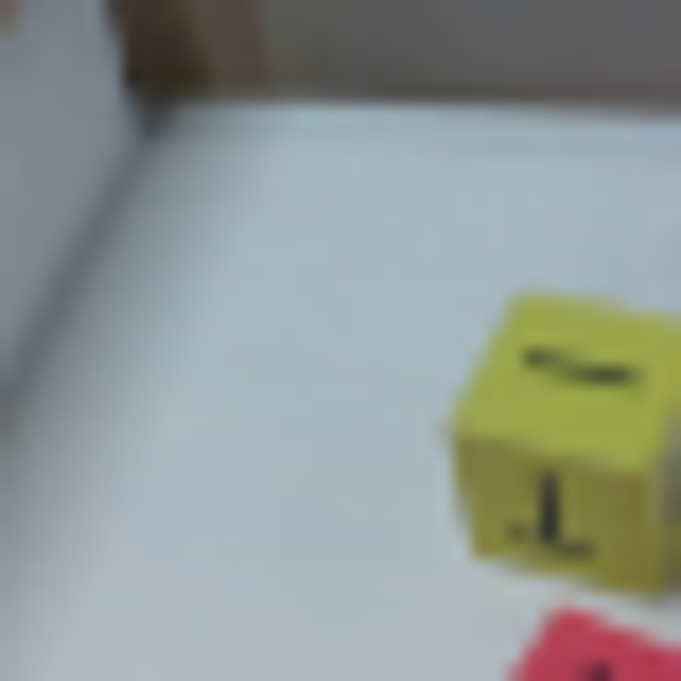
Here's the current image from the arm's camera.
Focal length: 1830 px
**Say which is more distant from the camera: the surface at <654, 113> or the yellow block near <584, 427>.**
Looks like the surface at <654, 113>.

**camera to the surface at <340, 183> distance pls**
I'd say 39.2 centimetres.

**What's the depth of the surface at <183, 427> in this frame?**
I'd estimate 34.9 centimetres.

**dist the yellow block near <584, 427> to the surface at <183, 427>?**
They're about 9.4 centimetres apart.

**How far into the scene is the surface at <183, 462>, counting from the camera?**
Roughly 34.3 centimetres.

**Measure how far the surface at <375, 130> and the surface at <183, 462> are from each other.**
It's about 9.9 centimetres.

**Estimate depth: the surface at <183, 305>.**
Estimated at 37.3 centimetres.

